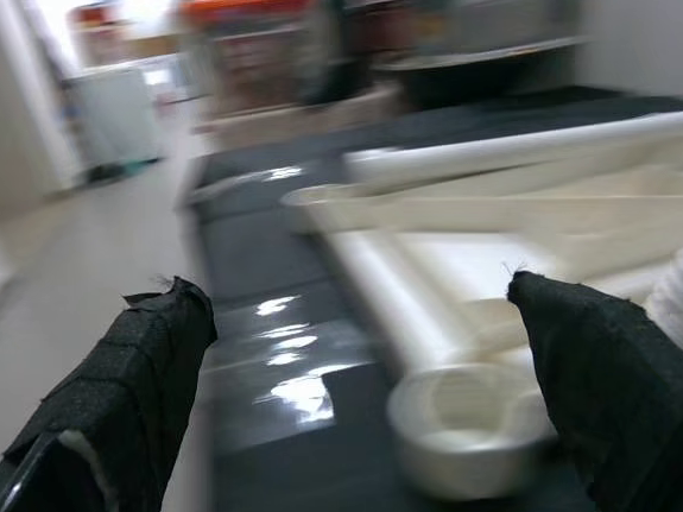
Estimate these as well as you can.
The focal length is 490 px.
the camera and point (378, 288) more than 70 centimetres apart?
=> No
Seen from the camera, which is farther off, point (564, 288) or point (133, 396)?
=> Farther: point (564, 288)
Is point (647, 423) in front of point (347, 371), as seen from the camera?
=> Yes
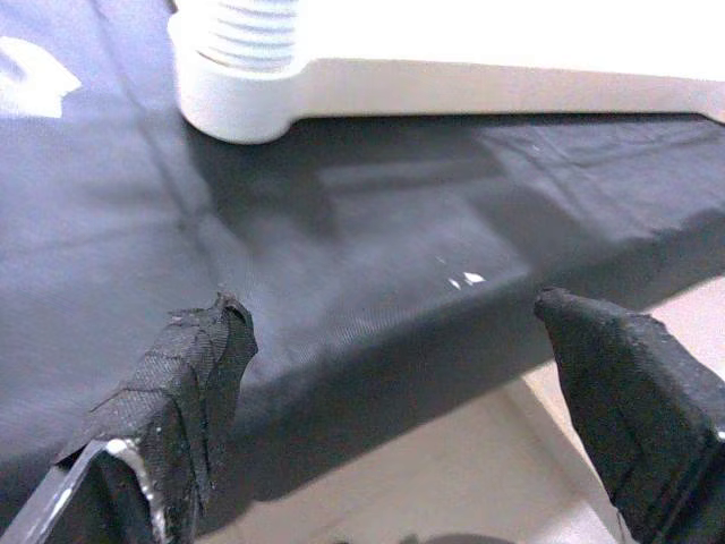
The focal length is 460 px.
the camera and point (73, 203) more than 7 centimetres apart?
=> Yes
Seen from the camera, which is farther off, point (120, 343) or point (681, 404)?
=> Farther: point (120, 343)
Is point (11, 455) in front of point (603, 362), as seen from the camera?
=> No
